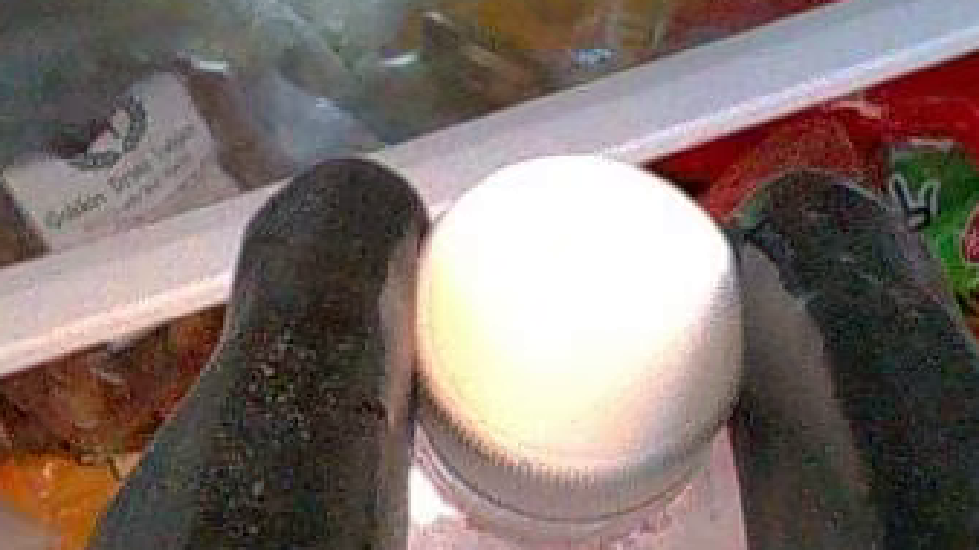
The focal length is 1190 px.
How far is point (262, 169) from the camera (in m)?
0.28
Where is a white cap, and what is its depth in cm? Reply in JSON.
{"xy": [577, 325], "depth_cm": 8.9}
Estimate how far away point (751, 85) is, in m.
0.24
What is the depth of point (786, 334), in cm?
8.1
